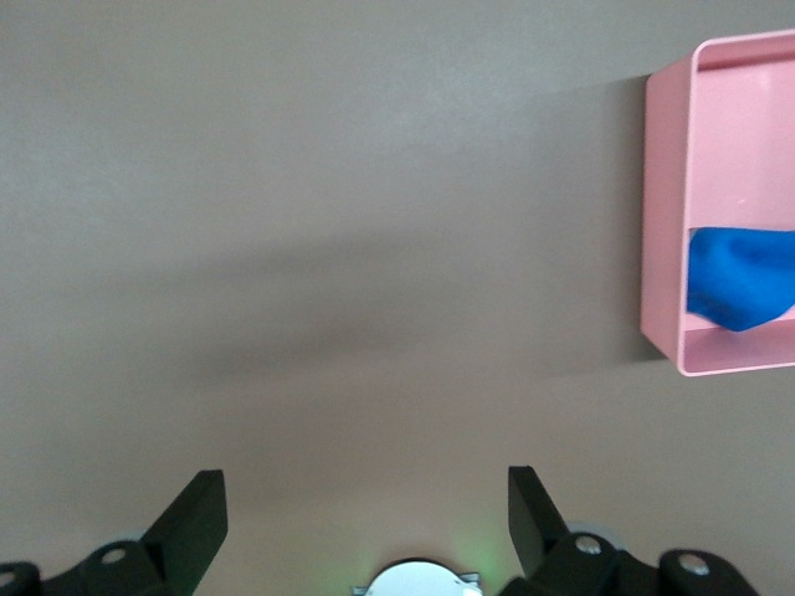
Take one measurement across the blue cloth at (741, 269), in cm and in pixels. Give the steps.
Physical size ≈ 11.9 cm
Edge pixels: (739, 331), (743, 229)
Size in pixels = sqrt((743 - 739)^2 + (331 - 229)^2) = 102 px
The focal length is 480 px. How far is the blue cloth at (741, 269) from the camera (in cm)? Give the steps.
Depth = focal length * physical size / size in pixels = 480 * 11.9 / 102 = 56.0 cm
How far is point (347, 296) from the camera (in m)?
0.578
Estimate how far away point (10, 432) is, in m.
0.630
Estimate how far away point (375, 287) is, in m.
0.575
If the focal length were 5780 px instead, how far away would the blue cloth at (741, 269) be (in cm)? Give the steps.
Depth = focal length * physical size / size in pixels = 5780 * 11.9 / 102 = 674.3 cm
